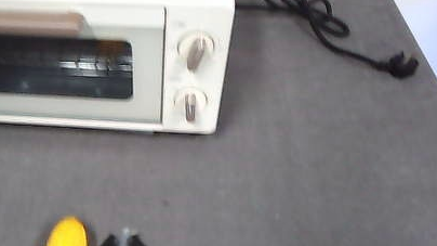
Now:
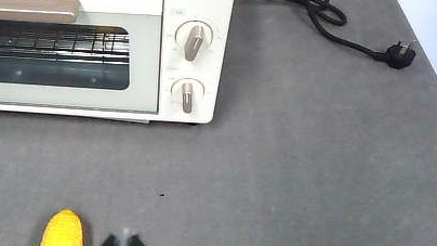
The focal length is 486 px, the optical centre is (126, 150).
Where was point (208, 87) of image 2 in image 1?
[211, 97]
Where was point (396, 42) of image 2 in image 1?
[399, 52]
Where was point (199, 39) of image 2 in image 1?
[201, 50]
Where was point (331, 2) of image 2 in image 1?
[333, 14]
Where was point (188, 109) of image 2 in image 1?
[192, 120]
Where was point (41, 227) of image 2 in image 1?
[46, 235]
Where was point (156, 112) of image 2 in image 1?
[160, 122]
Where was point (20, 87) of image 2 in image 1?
[26, 99]
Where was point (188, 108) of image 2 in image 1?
[192, 119]
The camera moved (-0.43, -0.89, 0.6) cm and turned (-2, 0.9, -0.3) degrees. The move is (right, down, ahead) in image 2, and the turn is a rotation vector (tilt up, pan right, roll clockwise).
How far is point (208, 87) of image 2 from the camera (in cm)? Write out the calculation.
Same point in image 1: (211, 97)
Lens distortion: small
Corrected for the turn = (211, 97) rotated by (2, -0.9, 0.3) degrees = (204, 80)
Disparity in y = 80 - 87 = -7 px, too small to triangulate
Depth ~ 53.4 cm
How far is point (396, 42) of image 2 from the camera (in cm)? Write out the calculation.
Same point in image 1: (399, 52)
Lens distortion: small
Corrected for the turn = (399, 52) rotated by (2, -0.9, 0.3) degrees = (392, 37)
Disparity in y = 37 - 42 = -5 px, too small to triangulate
Depth ~ 71.8 cm
